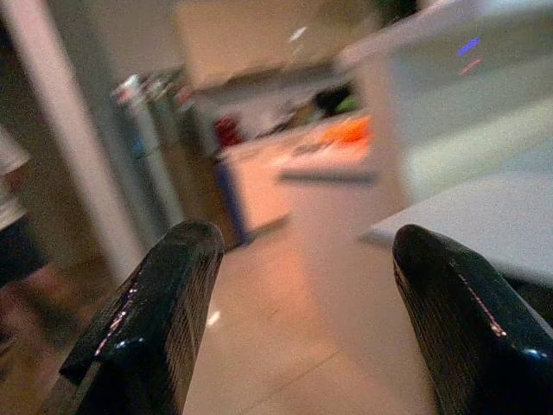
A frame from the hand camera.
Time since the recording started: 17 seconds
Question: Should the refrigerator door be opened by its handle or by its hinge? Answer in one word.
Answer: Handle

Question: Depth reading at the counter near (346, 147)?
Answer: About 102.4 cm.

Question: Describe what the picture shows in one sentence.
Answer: A blurry, tilted view between two black gripper fingers shows a kitchen with a fridge, cabinets, a cluttered counter and a tiled floor, with part of a person at the left edge.

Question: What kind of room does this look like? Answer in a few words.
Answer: A home kitchen

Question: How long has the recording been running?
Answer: 17 seconds

Question: Depth check: is the spot at (467, 266) in front of the spot at (212, 275) from the camera's point of view?
Answer: Yep.

Question: How far from the camera would you say the spot at (306, 158) is?
Answer: About 105.0 cm.

Question: Looking at this photo, would you say the spot at (491, 272) is nearer to the camera than the spot at (409, 250)?
Answer: Yep.

